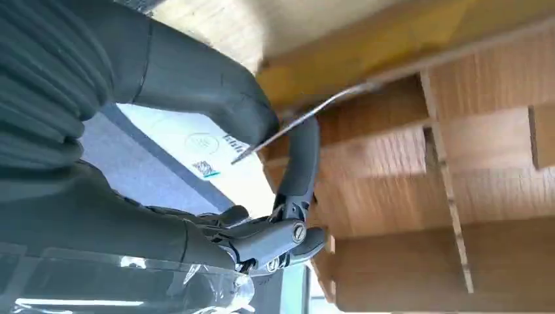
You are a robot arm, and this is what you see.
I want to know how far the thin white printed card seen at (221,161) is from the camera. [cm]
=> It's 27.3 cm away.
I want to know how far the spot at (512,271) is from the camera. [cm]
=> It's 19.8 cm away.
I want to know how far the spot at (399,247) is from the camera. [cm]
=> It's 24.7 cm away.
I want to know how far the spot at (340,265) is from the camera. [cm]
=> It's 26.3 cm away.
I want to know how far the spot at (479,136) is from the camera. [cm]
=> It's 18.3 cm away.
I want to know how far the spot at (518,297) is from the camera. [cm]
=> It's 18.8 cm away.
